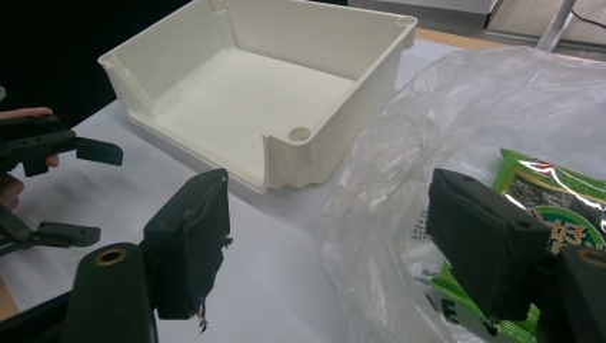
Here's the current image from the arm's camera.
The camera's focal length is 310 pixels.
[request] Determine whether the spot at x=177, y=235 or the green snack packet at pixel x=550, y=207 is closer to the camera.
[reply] spot at x=177, y=235
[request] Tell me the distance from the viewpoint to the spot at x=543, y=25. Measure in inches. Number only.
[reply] 57.1
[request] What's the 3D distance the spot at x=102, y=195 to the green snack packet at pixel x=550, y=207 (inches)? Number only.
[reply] 15.7
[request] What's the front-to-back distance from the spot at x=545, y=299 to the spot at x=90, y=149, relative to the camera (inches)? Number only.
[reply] 8.8
